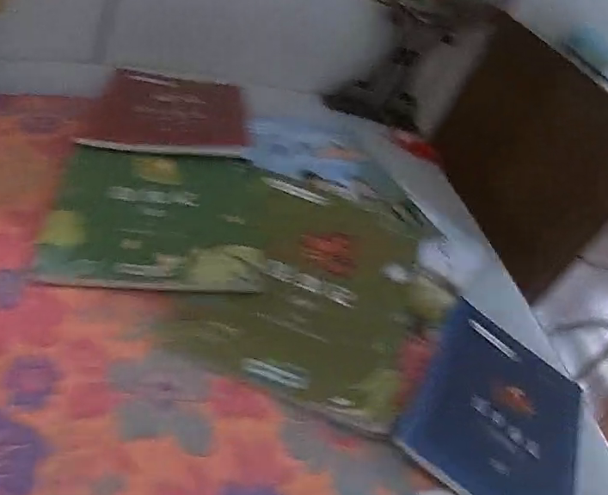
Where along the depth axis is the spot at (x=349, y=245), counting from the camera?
About 446 millimeters
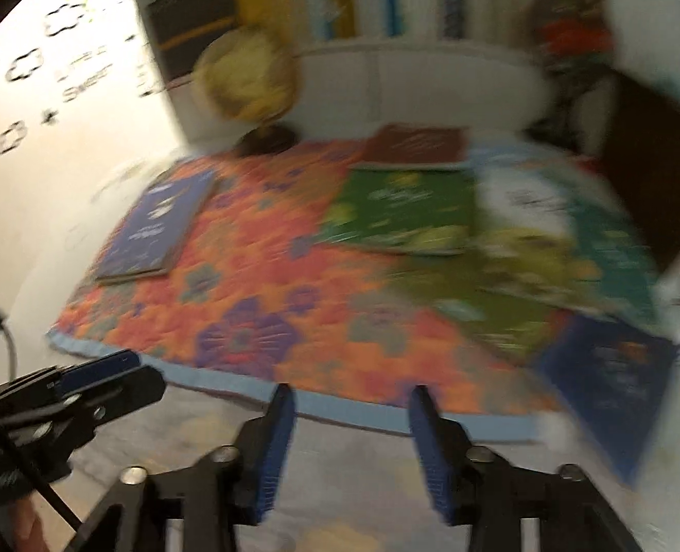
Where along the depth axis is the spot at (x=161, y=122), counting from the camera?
About 1846 millimeters
